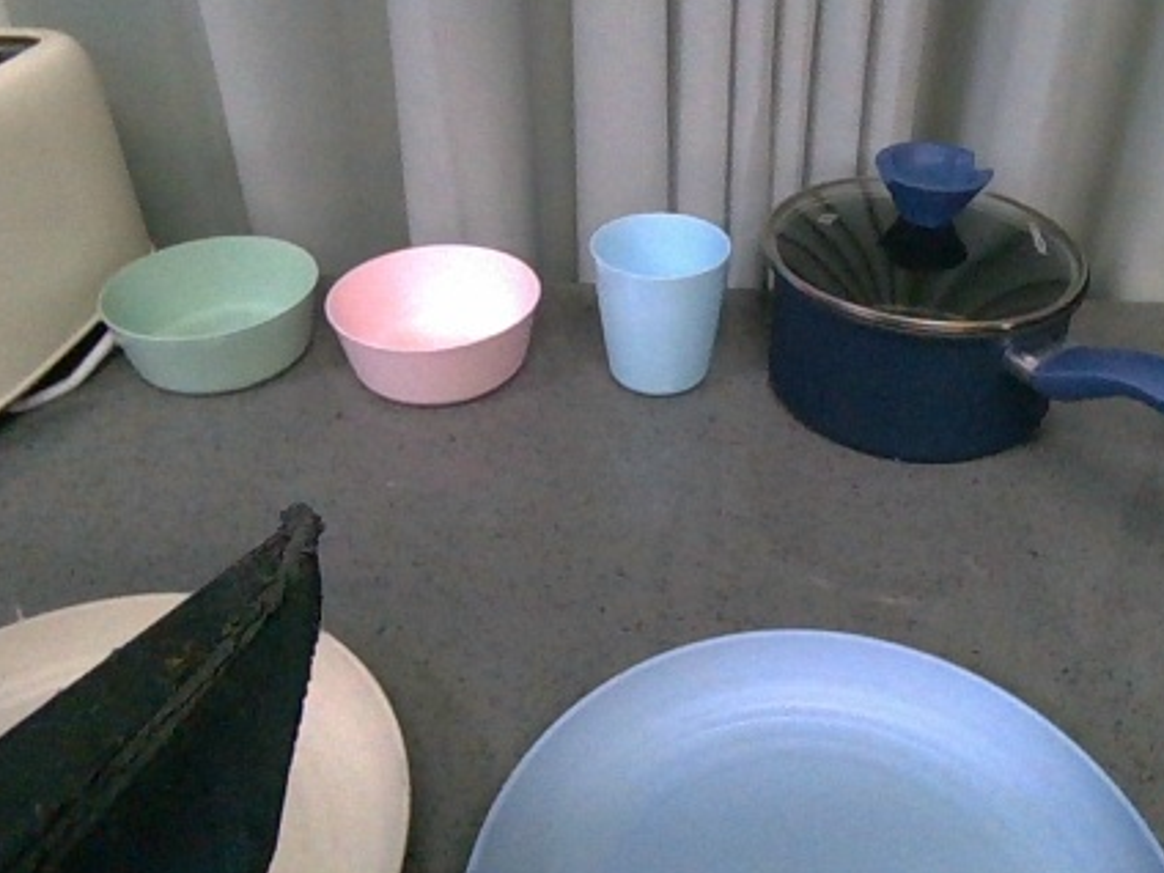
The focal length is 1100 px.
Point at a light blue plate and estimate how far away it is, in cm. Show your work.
Pixel: (827, 811)
Endpoints: (501, 794), (1124, 794)
Size in pixels = 1124 - 501 = 623 px
True size ≈ 20.7 cm
Depth = focal length × true size / size in pixels = 1100 × 20.7 / 623 = 36.5 cm
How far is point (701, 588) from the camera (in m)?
0.480
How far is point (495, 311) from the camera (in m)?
0.642
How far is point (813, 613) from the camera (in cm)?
46.9
